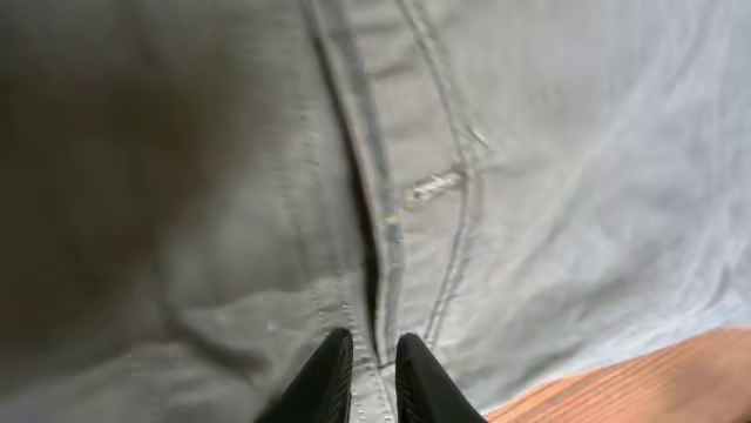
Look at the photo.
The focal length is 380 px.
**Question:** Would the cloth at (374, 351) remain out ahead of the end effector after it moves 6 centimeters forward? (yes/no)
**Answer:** No.

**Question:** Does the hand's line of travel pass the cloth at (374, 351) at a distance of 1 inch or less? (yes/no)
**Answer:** No.

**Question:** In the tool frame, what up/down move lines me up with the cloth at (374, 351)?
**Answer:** Down by 4.6 centimeters.

